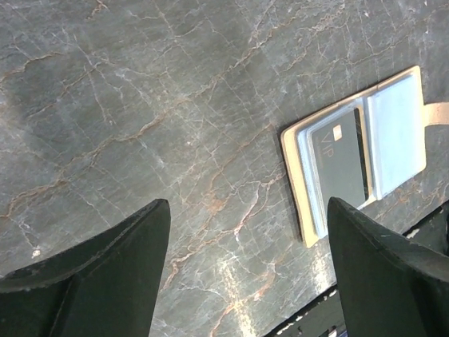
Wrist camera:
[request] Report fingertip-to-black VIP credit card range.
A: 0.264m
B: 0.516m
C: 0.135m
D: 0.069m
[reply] C
